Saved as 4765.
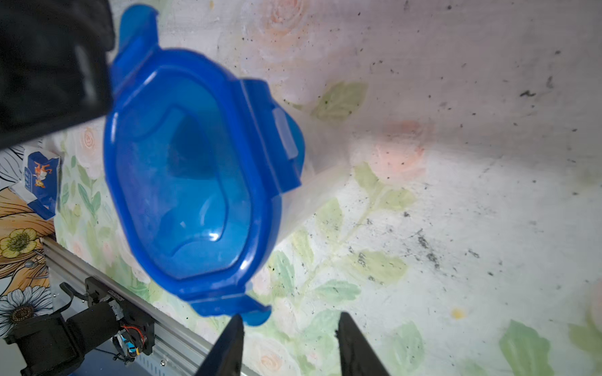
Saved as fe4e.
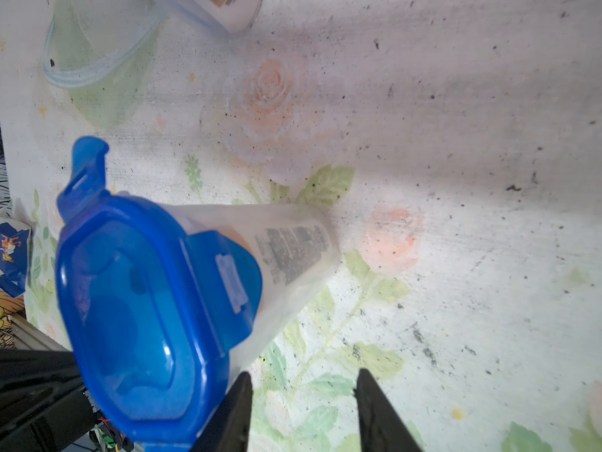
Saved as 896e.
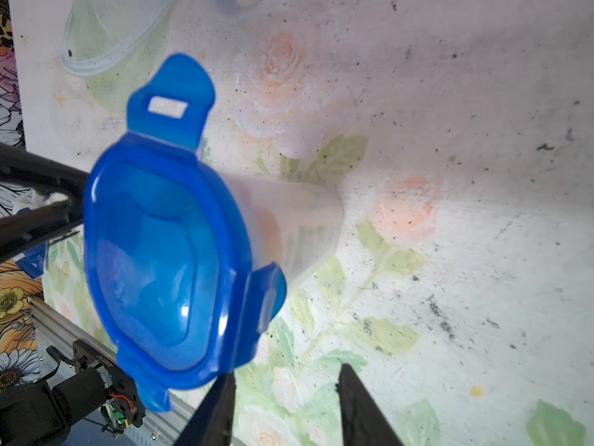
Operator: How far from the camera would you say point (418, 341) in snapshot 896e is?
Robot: Roughly 19.8 centimetres
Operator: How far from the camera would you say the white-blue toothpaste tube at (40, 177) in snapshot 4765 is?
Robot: Roughly 40.7 centimetres
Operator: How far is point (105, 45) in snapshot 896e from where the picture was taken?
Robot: Roughly 31.6 centimetres
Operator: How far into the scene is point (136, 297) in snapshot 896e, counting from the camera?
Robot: Roughly 10.2 centimetres
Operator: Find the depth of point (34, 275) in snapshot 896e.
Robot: Roughly 45.8 centimetres
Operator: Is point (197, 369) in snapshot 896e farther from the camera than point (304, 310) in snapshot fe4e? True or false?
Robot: False
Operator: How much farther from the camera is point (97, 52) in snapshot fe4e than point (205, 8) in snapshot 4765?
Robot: 6.6 centimetres
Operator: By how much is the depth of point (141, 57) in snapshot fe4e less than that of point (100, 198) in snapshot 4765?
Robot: 11.0 centimetres
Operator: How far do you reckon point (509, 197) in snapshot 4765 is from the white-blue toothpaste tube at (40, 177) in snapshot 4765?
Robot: Roughly 68.8 centimetres
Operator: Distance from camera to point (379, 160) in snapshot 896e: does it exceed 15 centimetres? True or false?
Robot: True
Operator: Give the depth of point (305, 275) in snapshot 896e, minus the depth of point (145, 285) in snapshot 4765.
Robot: -16.6 centimetres
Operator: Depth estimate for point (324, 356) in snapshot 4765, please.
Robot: Roughly 24.9 centimetres
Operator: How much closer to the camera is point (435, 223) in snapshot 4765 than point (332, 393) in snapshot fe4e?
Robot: 3.8 centimetres
